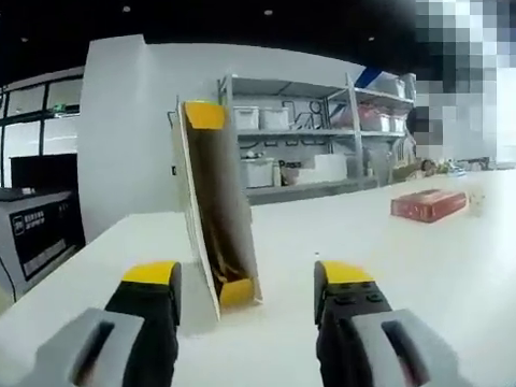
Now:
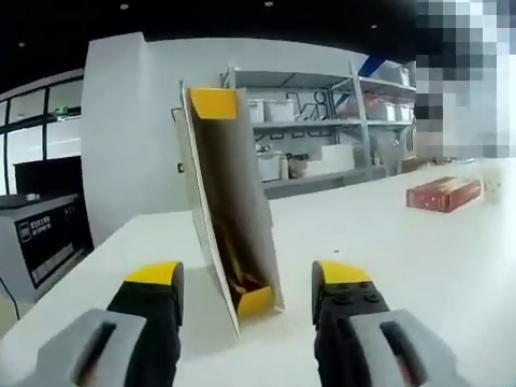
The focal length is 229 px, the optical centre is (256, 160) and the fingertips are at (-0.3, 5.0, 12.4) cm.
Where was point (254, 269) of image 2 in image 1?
[236, 262]
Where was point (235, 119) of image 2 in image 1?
[224, 130]
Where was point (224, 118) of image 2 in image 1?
[214, 128]
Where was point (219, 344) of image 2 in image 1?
[200, 327]
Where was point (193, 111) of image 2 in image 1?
[187, 120]
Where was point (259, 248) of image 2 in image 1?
[241, 244]
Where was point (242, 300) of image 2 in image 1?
[224, 288]
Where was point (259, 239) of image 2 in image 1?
[241, 235]
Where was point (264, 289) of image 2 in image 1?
[245, 281]
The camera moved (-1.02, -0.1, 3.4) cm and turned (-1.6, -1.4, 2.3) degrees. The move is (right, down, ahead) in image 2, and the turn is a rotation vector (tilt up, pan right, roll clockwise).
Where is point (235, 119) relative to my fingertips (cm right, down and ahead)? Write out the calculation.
Same point in image 1: (224, 130)
Lens distortion: small
Without the rotation = (224, 130) rotated by (1.6, 1.4, -2.3) degrees = (228, 125)
Shift in x = 228 - 235 = -7 px, too small to triangulate
Depth ≈ 20.0 cm
Right of the camera = (x - centre x) * depth / focal length = (235 - 256) * 20.0 / 229 = -1.8 cm
Down from the camera = (y - centre y) * depth / focal length = (119 - 160) * 20.0 / 229 = -3.6 cm
Offset = (right, down, depth) - fingertips = (-1.8, -3.6, 20.0) - (-0.3, 5.0, 12.4) = (-1.5, -8.6, 7.6) cm
If I closed now, would that point be between the fingertips? no
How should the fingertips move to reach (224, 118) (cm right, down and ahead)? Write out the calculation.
Same point in image 1: (214, 128)
Lens distortion: small
Without the rotation = (214, 128) rotated by (1.6, 1.4, -2.3) degrees = (218, 123)
Shift in x = 218 - 224 = -6 px, too small to triangulate
Depth ≈ 19.8 cm
Right of the camera = (x - centre x) * depth / focal length = (224 - 256) * 19.8 / 229 = -2.8 cm
Down from the camera = (y - centre y) * depth / focal length = (118 - 160) * 19.8 / 229 = -3.6 cm
Offset = (right, down, depth) - fingertips = (-2.8, -3.6, 19.8) - (-0.3, 5.0, 12.4) = (-2.5, -8.6, 7.4) cm
If I closed now, would that point be between the fingertips? no
